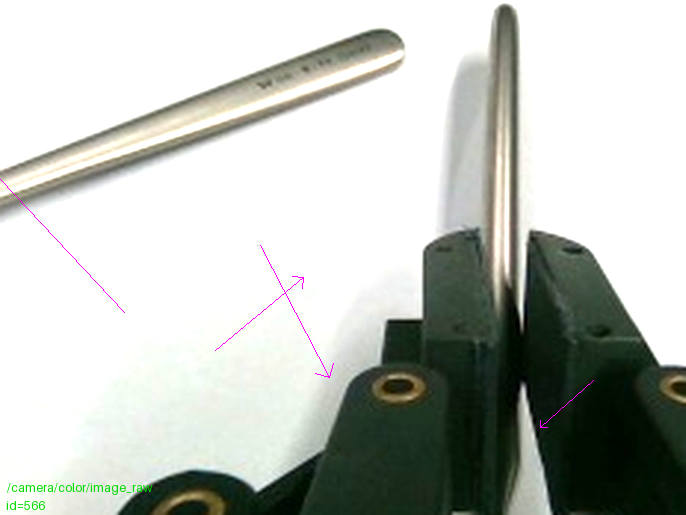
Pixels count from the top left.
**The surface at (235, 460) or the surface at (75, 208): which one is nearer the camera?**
the surface at (235, 460)

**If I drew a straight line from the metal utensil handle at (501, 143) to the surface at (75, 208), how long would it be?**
8.9 cm

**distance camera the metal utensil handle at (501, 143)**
13.4 cm

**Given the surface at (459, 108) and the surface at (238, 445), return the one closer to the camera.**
the surface at (238, 445)

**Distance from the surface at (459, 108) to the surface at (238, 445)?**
8.9 cm

